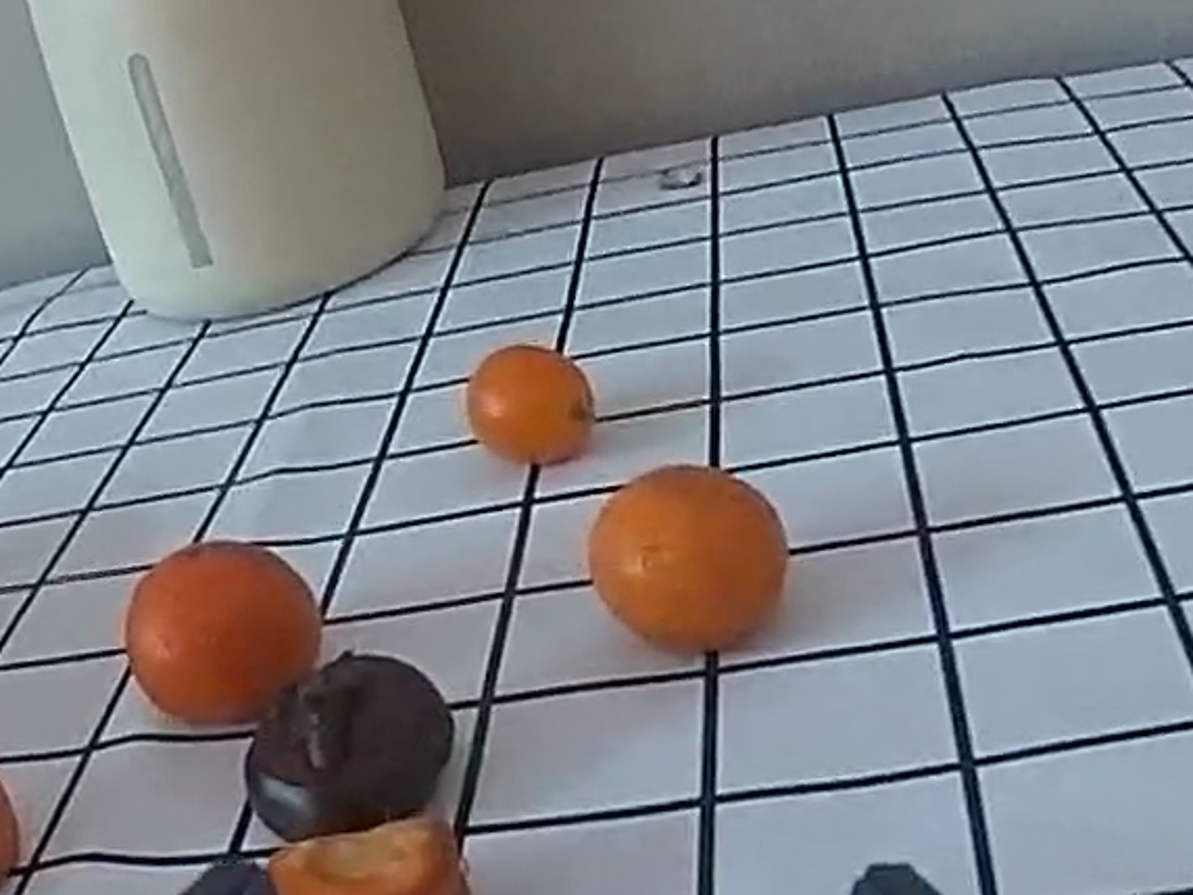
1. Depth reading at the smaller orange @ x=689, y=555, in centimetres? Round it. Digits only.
30
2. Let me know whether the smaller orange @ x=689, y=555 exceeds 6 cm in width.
no
